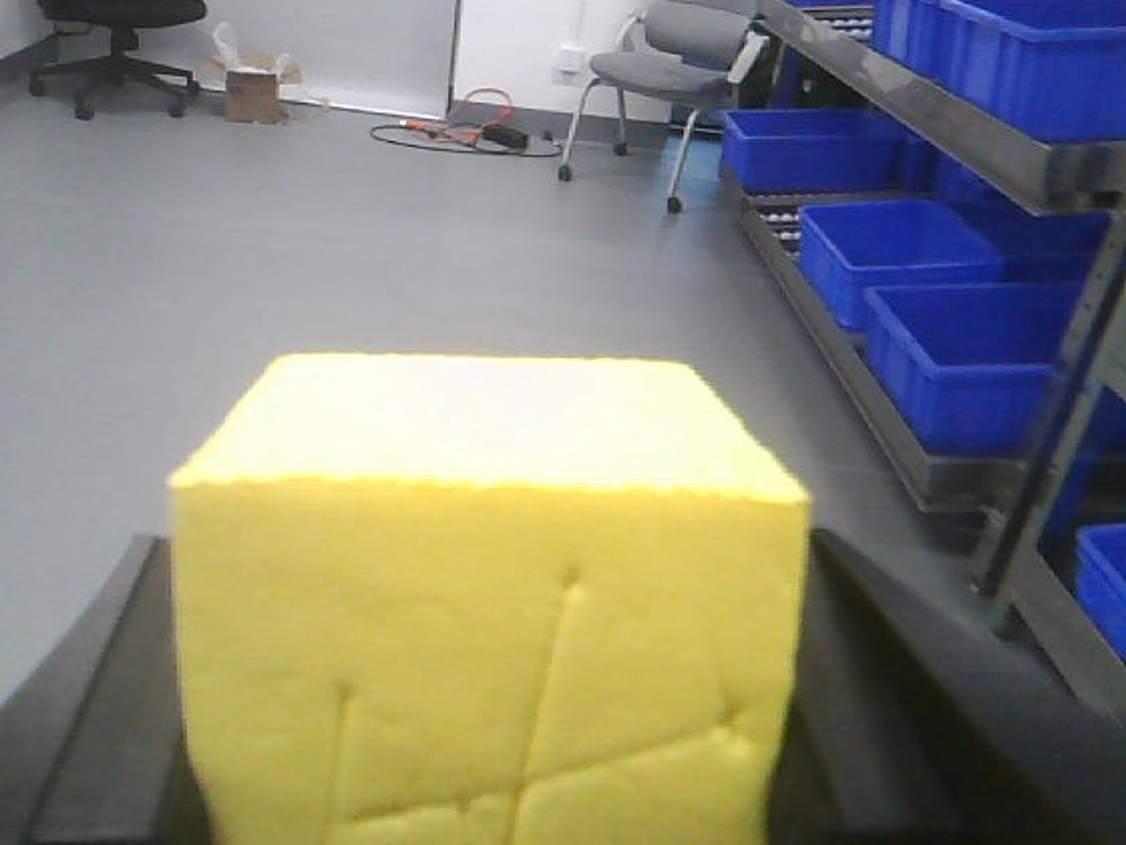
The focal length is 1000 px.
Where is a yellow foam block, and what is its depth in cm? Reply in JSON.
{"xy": [483, 606], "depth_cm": 7.9}
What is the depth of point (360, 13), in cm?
373.3
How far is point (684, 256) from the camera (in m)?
2.895
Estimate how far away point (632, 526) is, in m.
0.078
